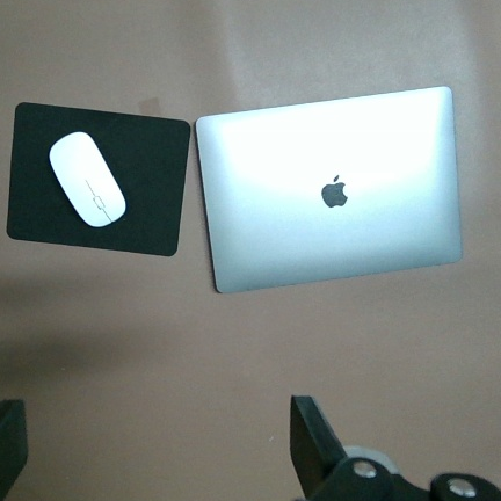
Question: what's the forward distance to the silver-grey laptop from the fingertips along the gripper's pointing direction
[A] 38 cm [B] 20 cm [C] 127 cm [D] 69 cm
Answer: [A]

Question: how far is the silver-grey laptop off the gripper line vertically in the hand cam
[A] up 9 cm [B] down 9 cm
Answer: [A]

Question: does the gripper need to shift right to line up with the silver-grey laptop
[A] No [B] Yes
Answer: [B]

